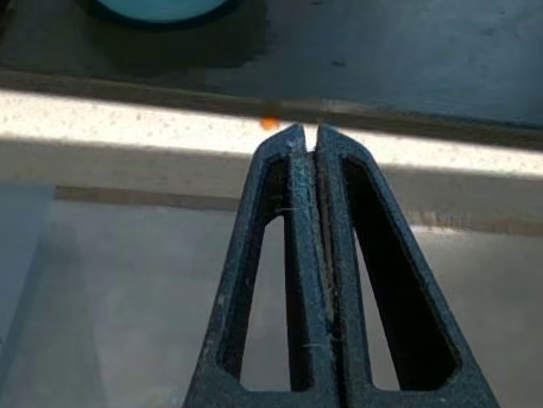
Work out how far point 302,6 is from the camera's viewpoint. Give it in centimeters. 48.3 centimeters
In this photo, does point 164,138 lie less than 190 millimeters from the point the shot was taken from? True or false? False
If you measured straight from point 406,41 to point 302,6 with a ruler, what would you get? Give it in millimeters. 69 millimeters
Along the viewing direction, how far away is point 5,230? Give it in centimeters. 110.0 centimeters
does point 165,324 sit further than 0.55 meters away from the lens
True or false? True
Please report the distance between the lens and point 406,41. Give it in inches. 18.3 inches
